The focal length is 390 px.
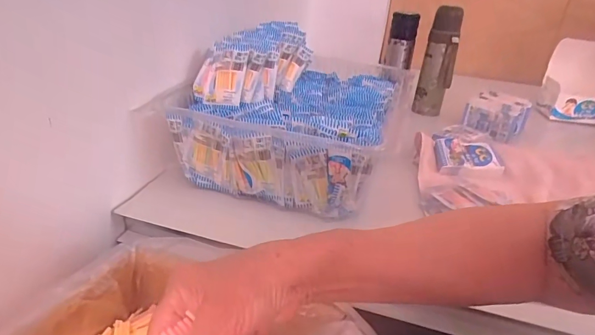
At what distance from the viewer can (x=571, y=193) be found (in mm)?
641

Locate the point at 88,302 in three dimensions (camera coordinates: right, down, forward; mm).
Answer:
(-203, 131, 374)

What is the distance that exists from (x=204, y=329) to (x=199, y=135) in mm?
346

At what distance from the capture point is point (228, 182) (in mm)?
568

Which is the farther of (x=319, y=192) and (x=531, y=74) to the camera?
(x=531, y=74)

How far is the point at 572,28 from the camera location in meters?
1.229

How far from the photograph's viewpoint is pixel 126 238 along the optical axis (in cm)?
56.3

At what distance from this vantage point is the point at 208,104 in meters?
0.602

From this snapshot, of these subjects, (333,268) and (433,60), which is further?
(433,60)

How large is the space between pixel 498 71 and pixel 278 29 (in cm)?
89.4

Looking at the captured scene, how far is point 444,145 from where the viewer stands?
708mm

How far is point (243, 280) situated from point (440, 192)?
435mm

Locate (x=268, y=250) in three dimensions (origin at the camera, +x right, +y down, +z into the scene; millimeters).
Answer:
(-20, 56, 264)

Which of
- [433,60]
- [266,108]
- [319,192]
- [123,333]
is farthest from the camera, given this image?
[433,60]

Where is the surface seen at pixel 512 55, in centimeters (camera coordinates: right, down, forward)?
(70.9, -37.0, 130.9)

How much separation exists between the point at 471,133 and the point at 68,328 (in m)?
0.772

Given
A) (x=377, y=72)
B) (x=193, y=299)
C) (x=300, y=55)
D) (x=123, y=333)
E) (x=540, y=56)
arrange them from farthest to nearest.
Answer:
(x=540, y=56)
(x=377, y=72)
(x=300, y=55)
(x=123, y=333)
(x=193, y=299)

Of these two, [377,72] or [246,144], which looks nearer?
[246,144]

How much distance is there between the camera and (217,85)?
61.0 centimetres

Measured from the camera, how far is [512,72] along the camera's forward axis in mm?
1332

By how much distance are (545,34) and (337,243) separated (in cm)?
133.2

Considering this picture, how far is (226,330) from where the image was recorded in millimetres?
234

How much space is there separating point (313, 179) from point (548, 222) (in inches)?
10.89
